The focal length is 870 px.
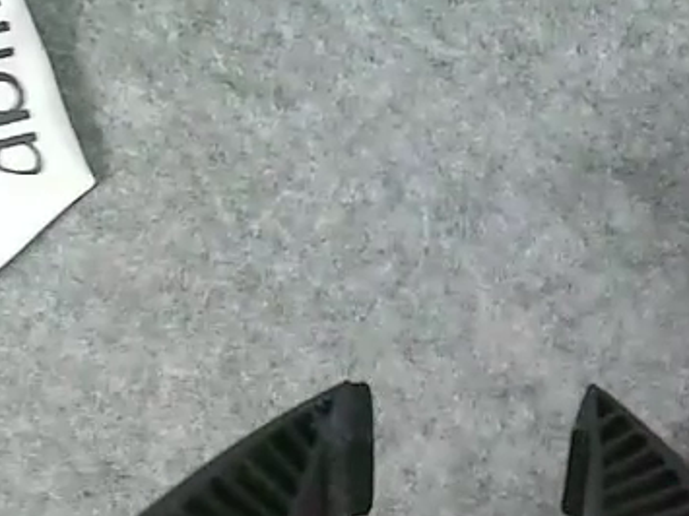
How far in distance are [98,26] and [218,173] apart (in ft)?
0.165

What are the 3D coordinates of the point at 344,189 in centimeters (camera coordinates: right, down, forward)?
(0.0, -2.0, 25.5)

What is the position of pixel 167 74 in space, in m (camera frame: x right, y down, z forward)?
(-0.048, -0.051, 0.249)

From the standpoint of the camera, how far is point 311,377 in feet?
0.866

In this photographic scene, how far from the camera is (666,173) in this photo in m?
0.255

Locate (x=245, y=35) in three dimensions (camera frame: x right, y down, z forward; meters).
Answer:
(-0.027, -0.062, 0.248)

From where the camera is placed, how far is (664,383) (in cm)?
26.5

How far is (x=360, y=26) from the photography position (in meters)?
0.248

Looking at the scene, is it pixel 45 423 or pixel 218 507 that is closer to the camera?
pixel 218 507

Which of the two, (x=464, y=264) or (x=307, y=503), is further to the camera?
(x=464, y=264)

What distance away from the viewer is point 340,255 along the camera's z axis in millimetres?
258

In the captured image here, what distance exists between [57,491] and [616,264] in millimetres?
180

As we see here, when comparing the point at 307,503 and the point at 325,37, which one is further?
the point at 325,37

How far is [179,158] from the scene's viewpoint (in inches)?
9.96

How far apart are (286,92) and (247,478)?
6.24 inches

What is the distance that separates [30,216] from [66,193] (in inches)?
0.48

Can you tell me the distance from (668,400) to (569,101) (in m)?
0.099

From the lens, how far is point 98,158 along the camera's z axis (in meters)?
0.253

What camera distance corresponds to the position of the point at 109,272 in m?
0.258

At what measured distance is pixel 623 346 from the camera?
0.263 meters

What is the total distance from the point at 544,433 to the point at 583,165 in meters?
0.084
